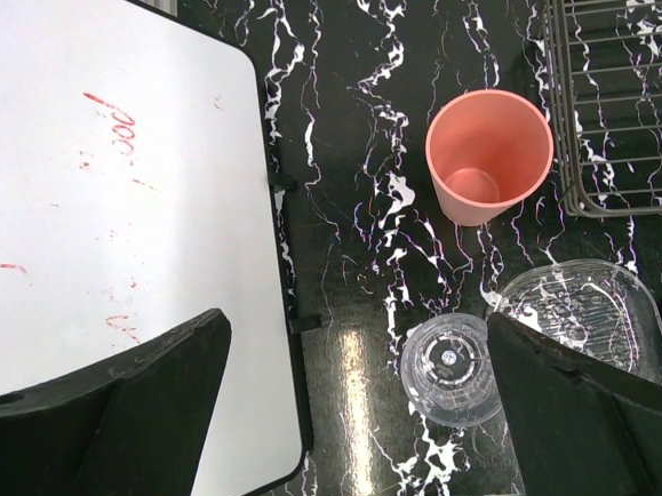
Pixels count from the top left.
Operator: If the gripper moves 37 cm in the direction it points, is it still short of the salmon-pink cup at (x=489, y=149), or not?
Robot: No.
Operator: does the gripper need to shift right to line up with the salmon-pink cup at (x=489, y=149)
Robot: Yes.
